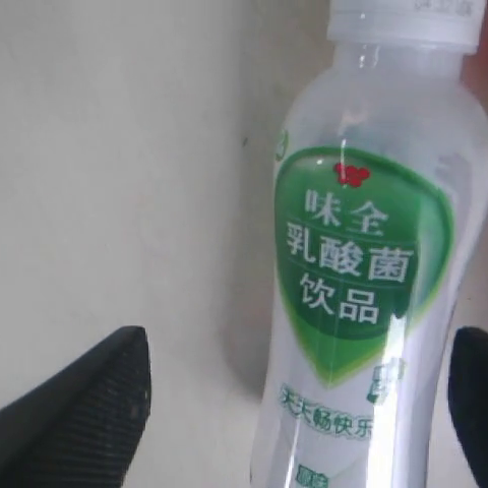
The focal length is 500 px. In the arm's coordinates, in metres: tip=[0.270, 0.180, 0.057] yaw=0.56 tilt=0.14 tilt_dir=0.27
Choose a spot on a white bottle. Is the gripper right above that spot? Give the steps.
White bottle: pixel (366, 264)
Spot straight below the gripper: (282, 296)
Gap right in the picture ~ 0.020 m
Gap up in the picture ~ 0.017 m
Picture right, in the arm's axes = (cos(yaw), sin(yaw)) = (cos(0.56), sin(0.56)) = (0.847, 0.531)
Picture up, in the arm's axes = (-sin(yaw), cos(yaw)) = (-0.531, 0.847)
Move = gap right * picture right + gap up * picture up = 0.020 * (0.847, 0.531) + 0.017 * (-0.531, 0.847) = (0.008, 0.025) m
New position = tip + move = (0.270, 0.180) + (0.008, 0.025) = (0.278, 0.205) m
Distance to move = sqrt(0.008**2 + 0.025**2) = 0.026 m
Lined up (within 0.02 m)? 0.026 >= 0.02, so no
